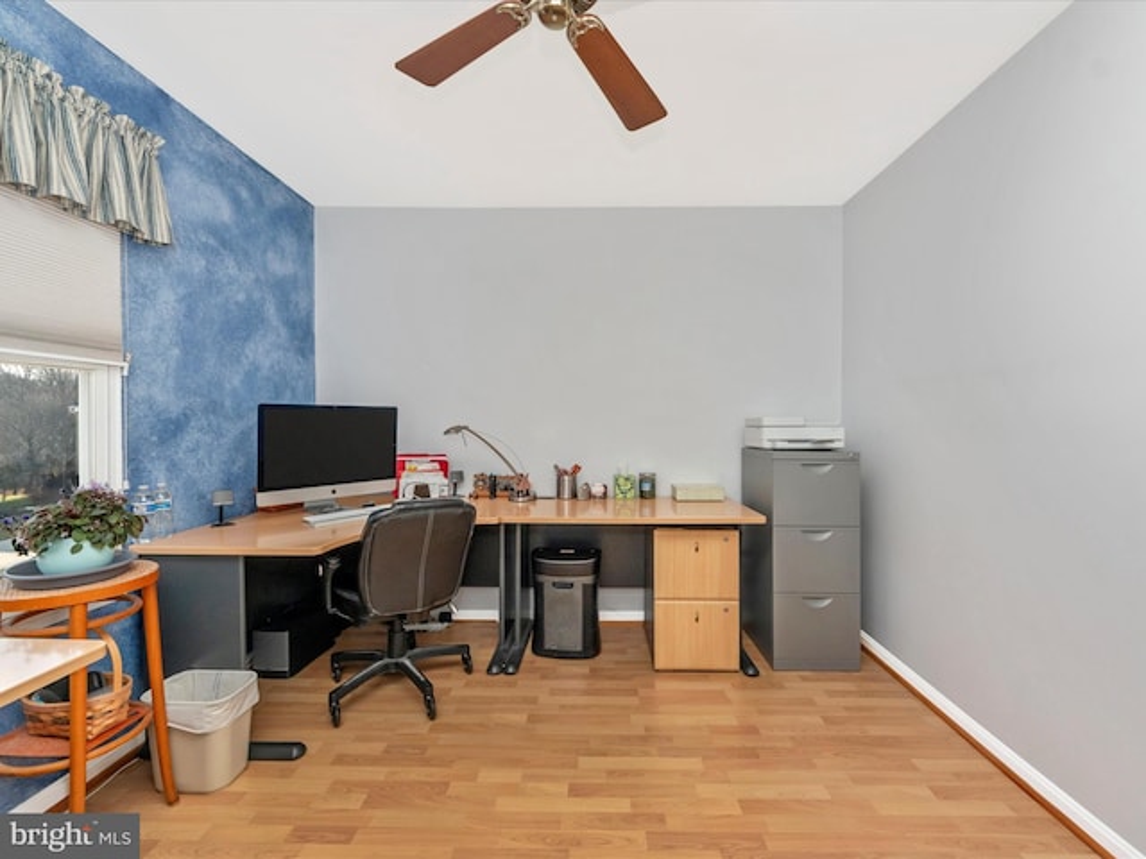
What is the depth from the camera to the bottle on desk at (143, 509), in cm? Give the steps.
Edges: (139, 484), (150, 541)
Physical span across the view ≈ 23.0 cm
Apparent span = √((150 − 139)² + (541 − 484)²) = 58 px
Focal length ≈ 530 px
Depth = focal length × physical span / apparent span = 530 × 23.0 / 58 = 210.2 cm
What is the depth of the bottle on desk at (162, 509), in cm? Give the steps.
Edges: (160, 481), (162, 537)
Physical span across the view ≈ 23.3 cm
Apparent span = √((162 − 160)² + (537 − 481)²) = 56 px
Depth = focal length × physical span / apparent span = 530 × 23.3 / 56 = 220.5 cm
